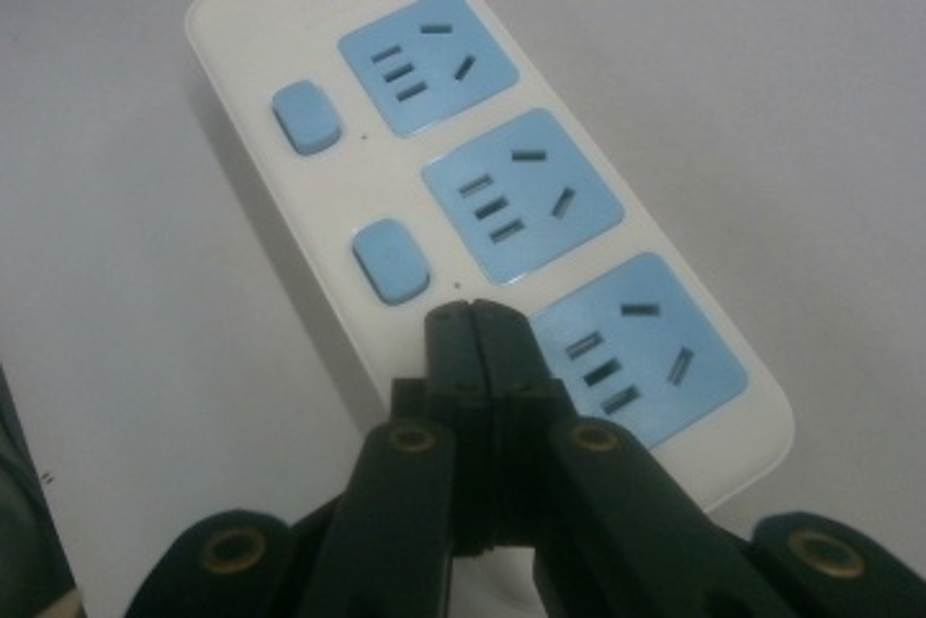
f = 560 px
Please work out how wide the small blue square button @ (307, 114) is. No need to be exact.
0.01 m.
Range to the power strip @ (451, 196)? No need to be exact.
0.12 m.
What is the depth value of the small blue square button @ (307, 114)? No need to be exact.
0.13 m.
